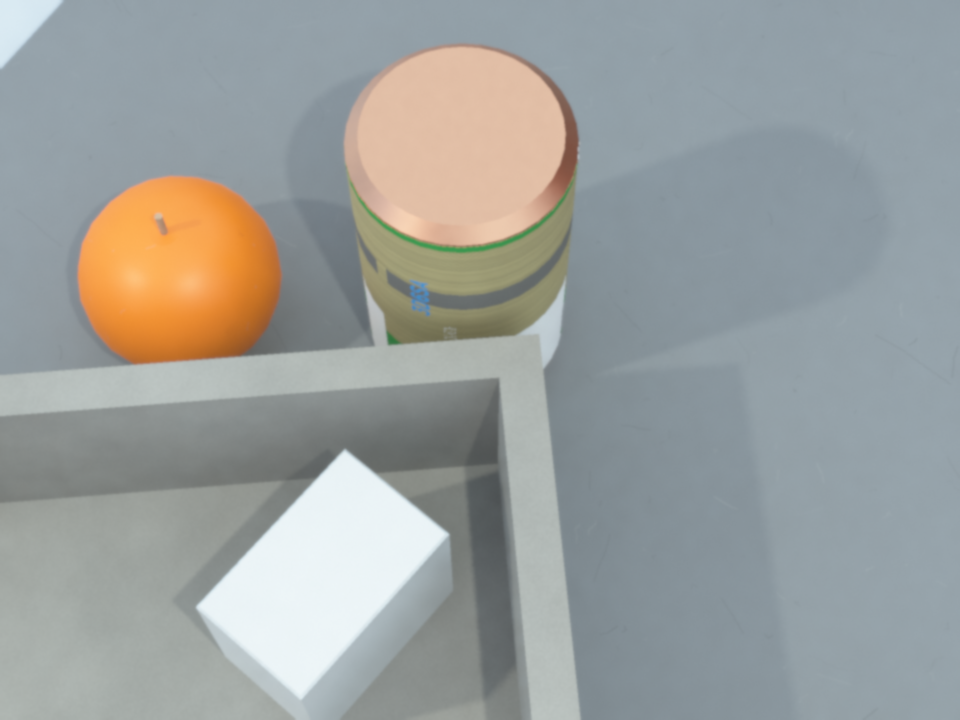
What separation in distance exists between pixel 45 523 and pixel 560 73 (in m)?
0.246

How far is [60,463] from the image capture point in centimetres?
51.2

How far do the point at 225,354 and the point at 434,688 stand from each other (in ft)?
0.413

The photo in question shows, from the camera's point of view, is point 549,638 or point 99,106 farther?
point 99,106

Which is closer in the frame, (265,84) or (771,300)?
(771,300)

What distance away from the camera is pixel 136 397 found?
47.6 cm

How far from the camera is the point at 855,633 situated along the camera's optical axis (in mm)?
523

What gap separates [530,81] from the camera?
464mm

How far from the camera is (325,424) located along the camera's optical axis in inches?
19.69

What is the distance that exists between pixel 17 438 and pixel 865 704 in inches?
10.76

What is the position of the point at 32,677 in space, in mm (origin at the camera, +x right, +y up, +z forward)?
(-141, -100, 516)

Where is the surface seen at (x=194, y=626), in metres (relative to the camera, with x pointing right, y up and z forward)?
(-0.091, -0.085, 0.522)

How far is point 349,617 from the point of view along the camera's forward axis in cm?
46.2

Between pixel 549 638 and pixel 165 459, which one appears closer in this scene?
pixel 549 638

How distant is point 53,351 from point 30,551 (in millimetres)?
73

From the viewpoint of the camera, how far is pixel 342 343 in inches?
22.26

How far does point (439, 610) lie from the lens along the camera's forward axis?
0.524 m
